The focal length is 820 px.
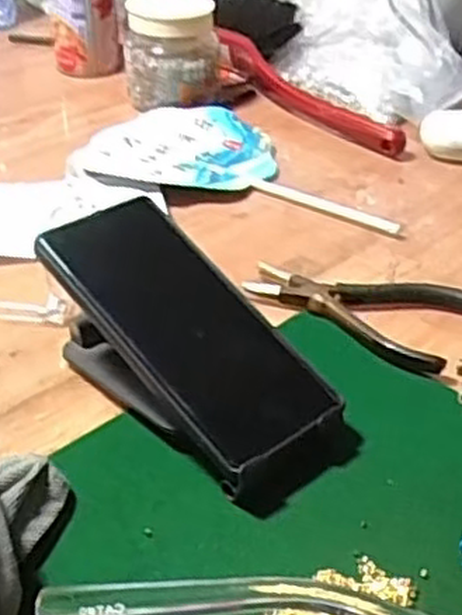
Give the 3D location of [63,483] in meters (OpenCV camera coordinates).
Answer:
(-0.075, 0.079, 0.366)

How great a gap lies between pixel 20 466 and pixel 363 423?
17.1 centimetres

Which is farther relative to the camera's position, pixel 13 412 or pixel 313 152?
pixel 313 152

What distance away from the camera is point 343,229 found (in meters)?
0.581

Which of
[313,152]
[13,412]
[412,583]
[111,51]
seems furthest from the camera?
[111,51]

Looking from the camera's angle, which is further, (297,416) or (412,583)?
(297,416)

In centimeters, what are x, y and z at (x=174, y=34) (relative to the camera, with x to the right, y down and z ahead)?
(-4.6, -22.3, 72.0)

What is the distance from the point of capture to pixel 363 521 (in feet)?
1.183

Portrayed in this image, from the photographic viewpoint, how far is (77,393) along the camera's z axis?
441 millimetres

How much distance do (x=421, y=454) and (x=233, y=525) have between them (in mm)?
104

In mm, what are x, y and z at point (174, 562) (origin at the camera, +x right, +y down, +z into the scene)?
(-24, 109, 343)

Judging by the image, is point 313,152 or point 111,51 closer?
point 313,152

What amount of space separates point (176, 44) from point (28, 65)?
0.767ft

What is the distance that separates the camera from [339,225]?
58.4 centimetres

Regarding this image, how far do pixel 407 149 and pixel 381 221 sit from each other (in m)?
0.140

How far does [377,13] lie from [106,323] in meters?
0.476

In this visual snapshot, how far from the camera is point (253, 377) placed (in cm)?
40.0

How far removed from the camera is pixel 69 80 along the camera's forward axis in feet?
2.735

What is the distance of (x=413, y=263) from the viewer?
0.544 m

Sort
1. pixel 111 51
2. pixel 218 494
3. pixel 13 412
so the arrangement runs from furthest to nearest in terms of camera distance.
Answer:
pixel 111 51
pixel 13 412
pixel 218 494

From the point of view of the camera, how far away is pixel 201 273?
1.421 ft

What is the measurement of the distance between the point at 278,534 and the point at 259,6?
0.610m

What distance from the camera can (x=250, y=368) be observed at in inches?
15.86
